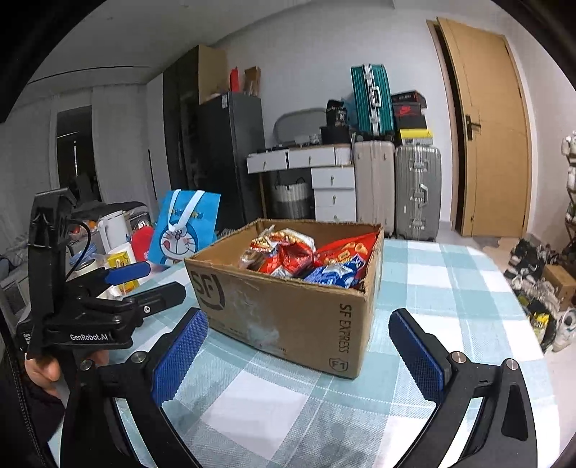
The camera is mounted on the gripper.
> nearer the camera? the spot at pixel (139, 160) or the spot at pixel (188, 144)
spot at pixel (188, 144)
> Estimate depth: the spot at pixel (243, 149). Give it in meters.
2.20
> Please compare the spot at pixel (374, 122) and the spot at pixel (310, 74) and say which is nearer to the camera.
spot at pixel (374, 122)
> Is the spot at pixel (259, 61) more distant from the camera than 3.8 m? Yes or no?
No
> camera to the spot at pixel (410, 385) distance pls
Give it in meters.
0.18
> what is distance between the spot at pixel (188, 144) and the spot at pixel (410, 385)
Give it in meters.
3.10
